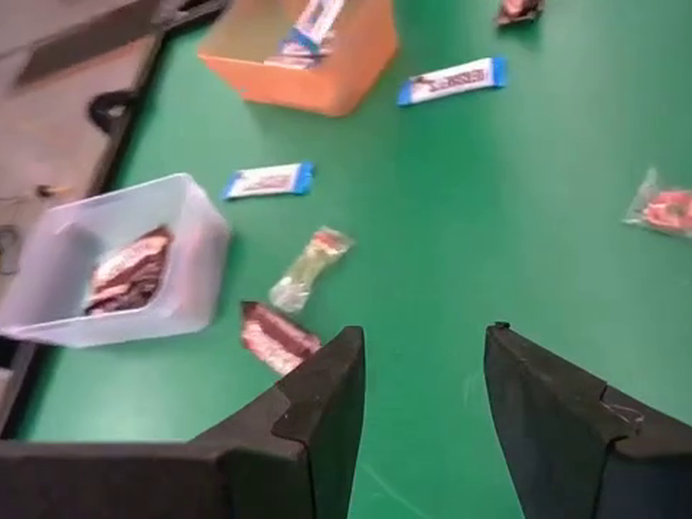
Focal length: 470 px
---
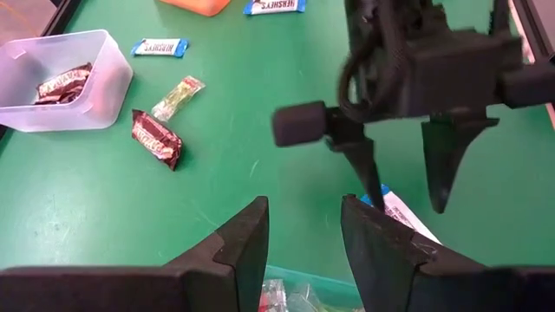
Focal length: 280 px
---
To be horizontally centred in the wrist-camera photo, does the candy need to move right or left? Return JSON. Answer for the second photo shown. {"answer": "right"}
